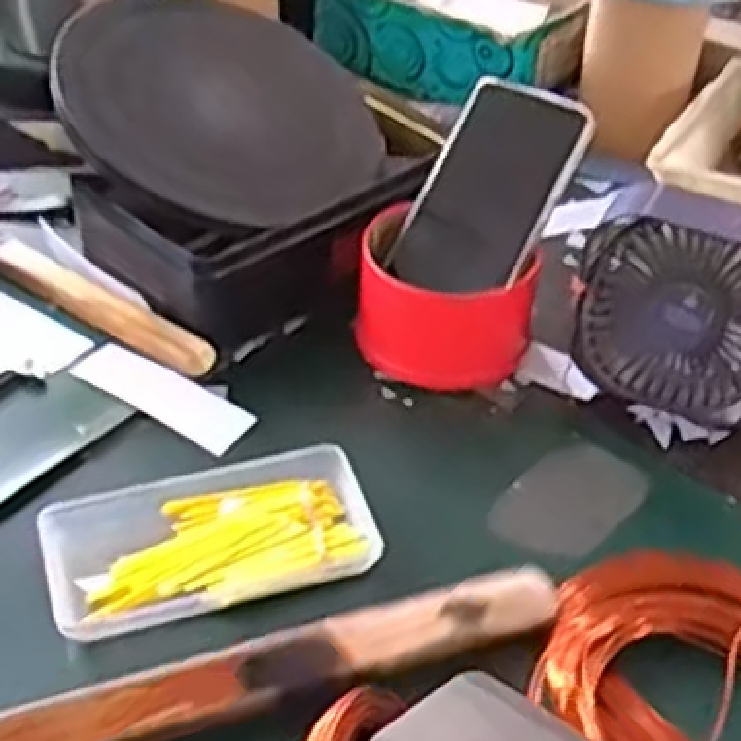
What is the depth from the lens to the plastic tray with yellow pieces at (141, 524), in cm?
56.9
